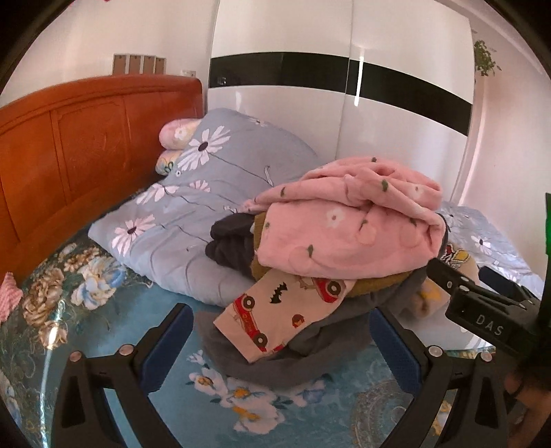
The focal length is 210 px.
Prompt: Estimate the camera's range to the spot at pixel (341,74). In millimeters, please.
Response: 1072

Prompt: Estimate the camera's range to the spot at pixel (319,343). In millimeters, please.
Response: 313

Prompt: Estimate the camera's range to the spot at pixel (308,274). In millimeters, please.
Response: 321

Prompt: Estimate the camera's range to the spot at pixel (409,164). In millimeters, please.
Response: 1284

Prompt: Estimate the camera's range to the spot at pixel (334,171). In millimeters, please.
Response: 364

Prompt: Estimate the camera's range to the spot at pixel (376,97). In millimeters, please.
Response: 1099

